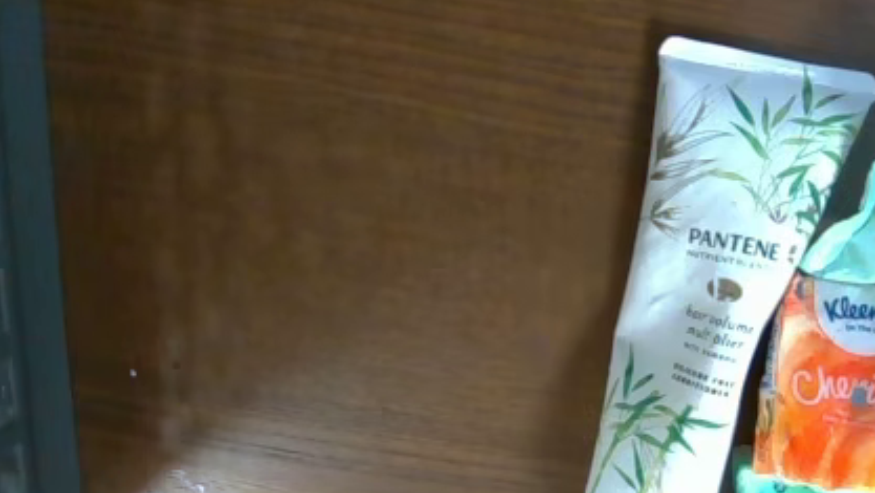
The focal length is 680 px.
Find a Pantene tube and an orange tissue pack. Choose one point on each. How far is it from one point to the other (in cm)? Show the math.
Pantene tube: pixel (760, 114), depth ≈ 23.4 cm
Orange tissue pack: pixel (855, 330), depth ≈ 23.9 cm
Gap in the image plane ≈ 8.2 cm
Depth gap = 23.9 - 23.4 = 0.5 cm
Straight-line distance = sqrt(gap in the image plane^2 + depth gap^2) = sqrt(8.2^2 + 0.5^2) = 8.2 cm
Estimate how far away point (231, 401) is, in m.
0.313
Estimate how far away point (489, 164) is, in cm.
27.1
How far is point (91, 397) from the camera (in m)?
0.322
